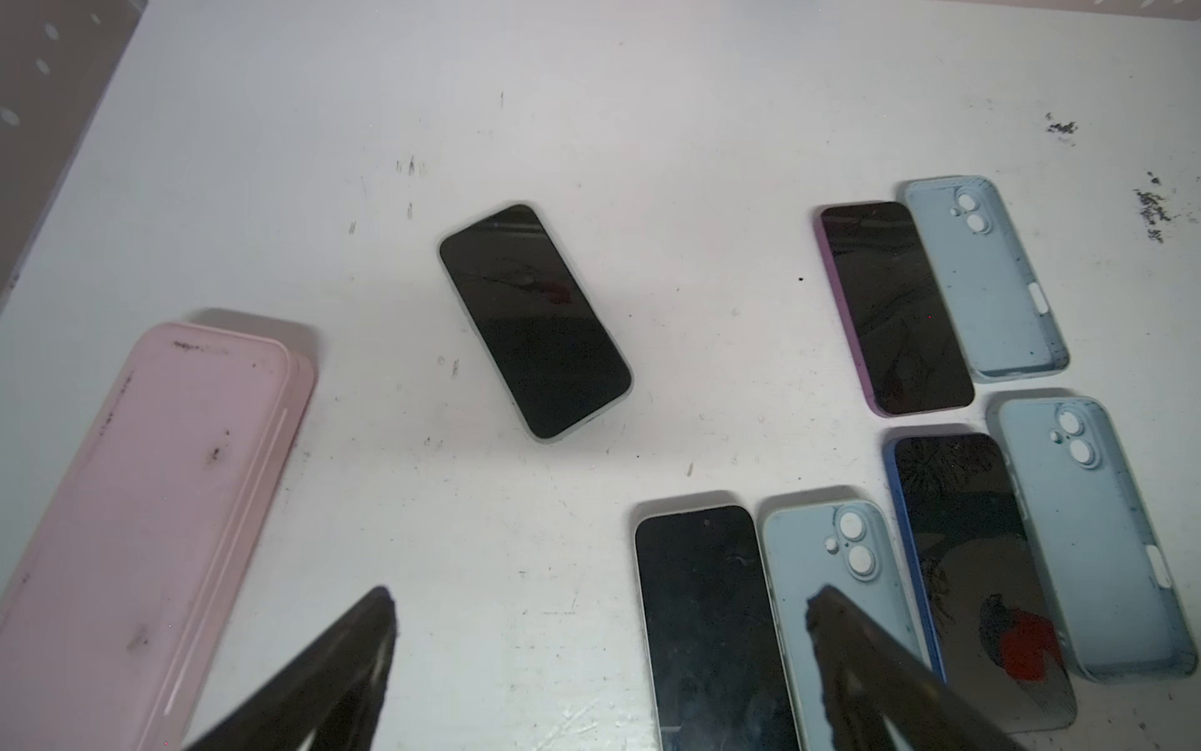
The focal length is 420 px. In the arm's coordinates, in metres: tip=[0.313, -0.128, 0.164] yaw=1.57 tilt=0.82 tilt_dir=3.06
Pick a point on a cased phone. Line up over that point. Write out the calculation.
Cased phone: at (533, 320)
Where the gripper would land: (574, 560)
Offset right in the image: about -0.030 m
Offset up in the image: about 0.133 m
Image right, in the arm's axes = (cos(yaw), sin(yaw)) = (cos(1.57), sin(1.57)) = (0.001, 1.000)
Image up, in the arm's axes = (-sin(yaw), cos(yaw)) = (-1.000, 0.001)
Move = offset right * image right + offset up * image up = -0.030 * (0.001, 1.000) + 0.133 * (-1.000, 0.001) = (-0.133, -0.030) m
Target = tip + move = (0.313, -0.128) + (-0.133, -0.030) = (0.180, -0.158) m
Distance to move = sqrt((-0.133)^2 + (-0.030)^2) = 0.136 m
Already lined up (within 0.02 m)? 0.136 >= 0.02, so no
